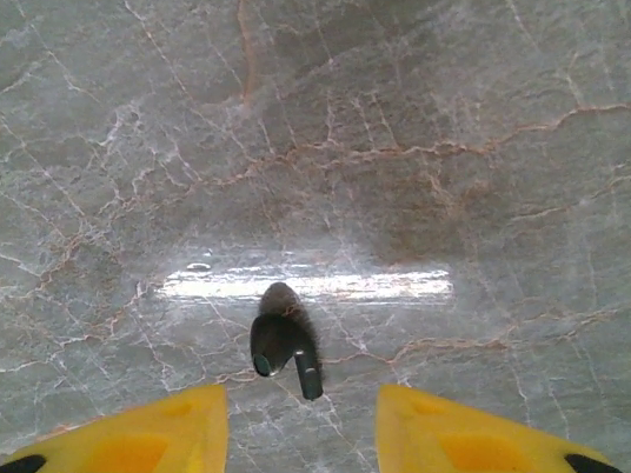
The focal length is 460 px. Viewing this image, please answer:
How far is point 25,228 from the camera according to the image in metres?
0.12

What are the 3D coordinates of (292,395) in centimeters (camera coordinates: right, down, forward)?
(-0.7, 4.8, 13.9)

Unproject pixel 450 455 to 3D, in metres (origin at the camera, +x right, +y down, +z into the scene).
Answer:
(0.021, 0.034, 0.072)

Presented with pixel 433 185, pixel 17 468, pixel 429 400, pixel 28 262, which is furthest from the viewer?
pixel 28 262

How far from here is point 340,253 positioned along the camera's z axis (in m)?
0.12

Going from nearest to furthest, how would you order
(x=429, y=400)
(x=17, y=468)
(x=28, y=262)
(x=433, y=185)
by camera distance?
(x=17, y=468)
(x=429, y=400)
(x=433, y=185)
(x=28, y=262)

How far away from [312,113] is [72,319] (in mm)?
95

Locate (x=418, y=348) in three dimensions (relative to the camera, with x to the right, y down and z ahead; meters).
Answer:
(0.028, 0.031, 0.127)

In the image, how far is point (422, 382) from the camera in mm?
132

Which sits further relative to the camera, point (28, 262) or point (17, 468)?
point (28, 262)

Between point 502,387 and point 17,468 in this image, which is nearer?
point 17,468

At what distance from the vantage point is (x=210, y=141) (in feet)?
0.35

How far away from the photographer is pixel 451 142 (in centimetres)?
10.1

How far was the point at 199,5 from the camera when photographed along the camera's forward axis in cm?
9.4

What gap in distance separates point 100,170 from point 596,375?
0.14 m

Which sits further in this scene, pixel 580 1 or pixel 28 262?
pixel 28 262

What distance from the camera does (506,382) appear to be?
0.13m

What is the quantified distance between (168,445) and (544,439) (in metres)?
0.06

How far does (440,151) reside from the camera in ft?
0.34

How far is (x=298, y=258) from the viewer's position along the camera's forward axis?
118 mm

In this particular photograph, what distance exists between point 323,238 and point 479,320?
0.152ft

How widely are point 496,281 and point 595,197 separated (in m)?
0.03

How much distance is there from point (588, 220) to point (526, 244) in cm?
1.4
